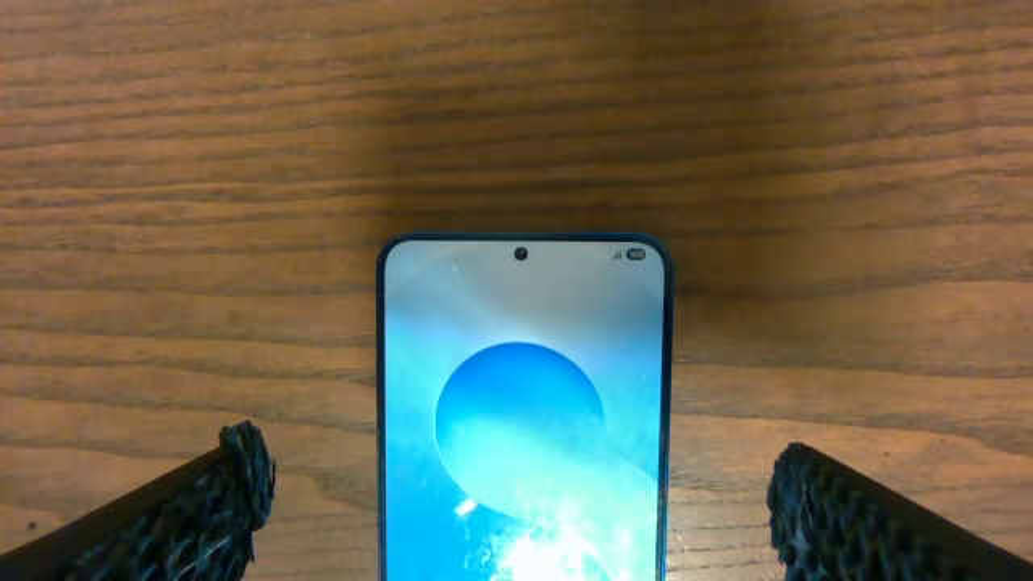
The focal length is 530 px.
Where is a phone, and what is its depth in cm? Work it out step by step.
Position in the image: (525, 317)
Edges: (378, 407), (669, 407)
Size in pixels = 669 - 378 = 291 px
True size: about 7.4 cm
Depth = focal length * true size / size in pixels = 530 * 7.4 / 291 = 13.5 cm
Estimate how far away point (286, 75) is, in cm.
14.4
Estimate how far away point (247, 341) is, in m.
0.148
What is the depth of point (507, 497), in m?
0.134
